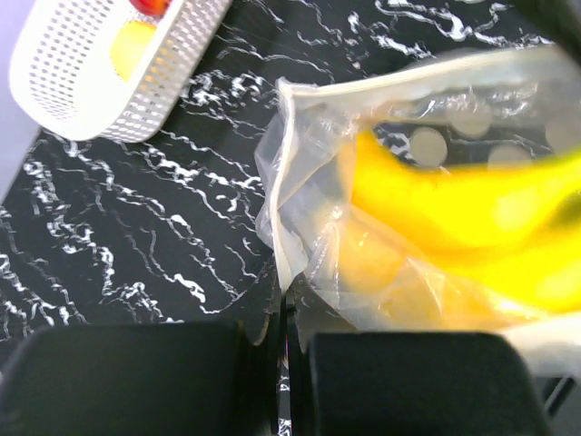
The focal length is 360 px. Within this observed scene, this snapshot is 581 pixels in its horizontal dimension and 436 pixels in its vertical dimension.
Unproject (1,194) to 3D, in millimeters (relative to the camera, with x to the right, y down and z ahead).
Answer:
(-483, -44, 582)

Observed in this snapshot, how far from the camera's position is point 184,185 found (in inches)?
17.40

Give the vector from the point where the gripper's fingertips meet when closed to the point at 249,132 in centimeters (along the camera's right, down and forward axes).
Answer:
(-4.8, -12.5, 26.9)

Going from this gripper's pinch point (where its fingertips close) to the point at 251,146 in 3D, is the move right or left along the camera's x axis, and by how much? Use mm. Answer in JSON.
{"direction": "left", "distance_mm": 46}

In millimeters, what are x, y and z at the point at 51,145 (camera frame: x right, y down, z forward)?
(-382, -120, 556)

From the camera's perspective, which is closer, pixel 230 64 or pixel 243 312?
pixel 243 312

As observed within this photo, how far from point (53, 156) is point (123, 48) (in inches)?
9.48

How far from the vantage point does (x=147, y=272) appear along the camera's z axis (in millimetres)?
444

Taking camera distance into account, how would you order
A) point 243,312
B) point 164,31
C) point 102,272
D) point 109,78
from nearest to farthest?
point 243,312 → point 164,31 → point 102,272 → point 109,78

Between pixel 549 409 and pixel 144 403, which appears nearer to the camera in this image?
pixel 144 403

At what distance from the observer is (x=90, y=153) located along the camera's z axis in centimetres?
51.9

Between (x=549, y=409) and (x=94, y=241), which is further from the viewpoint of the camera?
(x=94, y=241)

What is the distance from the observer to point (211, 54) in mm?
459

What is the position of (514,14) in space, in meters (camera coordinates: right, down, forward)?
(0.208, -0.193, 0.328)

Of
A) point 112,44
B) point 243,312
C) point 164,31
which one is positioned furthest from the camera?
point 112,44

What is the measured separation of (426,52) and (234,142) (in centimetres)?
22.8

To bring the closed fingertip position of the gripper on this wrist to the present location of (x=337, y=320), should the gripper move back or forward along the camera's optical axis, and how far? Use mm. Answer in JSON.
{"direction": "back", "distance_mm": 63}

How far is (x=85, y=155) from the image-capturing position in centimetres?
52.1

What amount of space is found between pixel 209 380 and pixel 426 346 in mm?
21

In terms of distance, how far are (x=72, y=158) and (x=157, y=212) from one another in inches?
7.81

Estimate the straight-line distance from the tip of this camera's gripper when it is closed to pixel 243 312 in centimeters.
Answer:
6.0

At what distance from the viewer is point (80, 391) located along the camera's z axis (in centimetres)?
3.1

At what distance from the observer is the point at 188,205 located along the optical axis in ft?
1.429

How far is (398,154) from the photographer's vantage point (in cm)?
34.8

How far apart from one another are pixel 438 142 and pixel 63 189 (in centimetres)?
52.3

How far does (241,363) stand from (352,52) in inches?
15.80

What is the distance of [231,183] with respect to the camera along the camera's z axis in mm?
417
